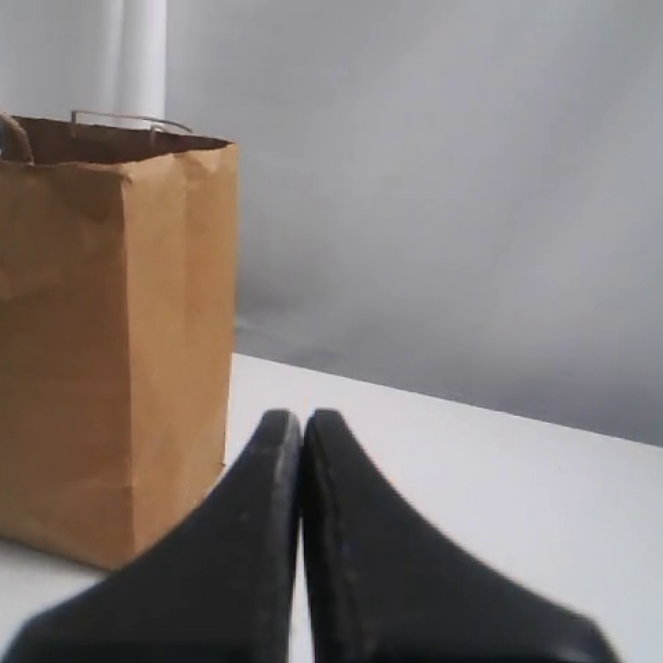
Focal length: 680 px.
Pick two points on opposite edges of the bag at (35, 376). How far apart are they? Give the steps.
True size ≈ 31.7 cm
Endpoints: (28, 544), (47, 119)
Size in the image = sqrt((47 - 28)^2 + (544 - 119)^2) = 425 px
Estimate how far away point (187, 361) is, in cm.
47.9
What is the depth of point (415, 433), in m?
0.677
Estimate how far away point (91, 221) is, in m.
0.376
